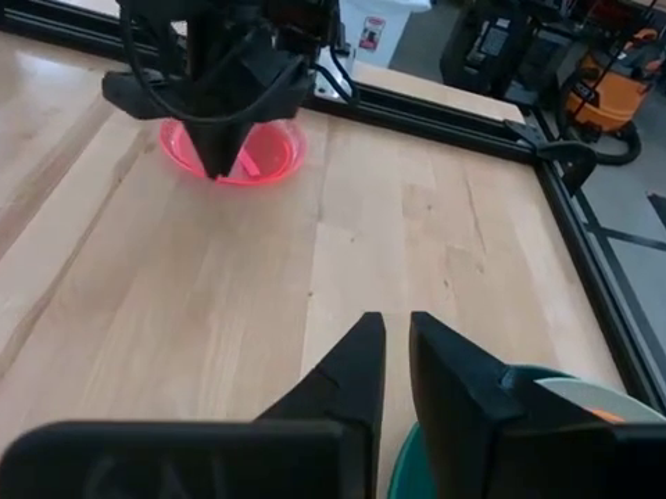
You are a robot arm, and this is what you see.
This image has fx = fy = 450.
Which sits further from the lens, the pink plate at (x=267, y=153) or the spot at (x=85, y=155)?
pink plate at (x=267, y=153)
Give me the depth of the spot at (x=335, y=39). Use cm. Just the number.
56.0
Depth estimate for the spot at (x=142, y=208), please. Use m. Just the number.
0.410
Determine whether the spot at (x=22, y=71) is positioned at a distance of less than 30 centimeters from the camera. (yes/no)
No.
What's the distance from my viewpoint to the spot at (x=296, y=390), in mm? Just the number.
67
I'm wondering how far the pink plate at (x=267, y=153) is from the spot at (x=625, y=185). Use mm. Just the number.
2738
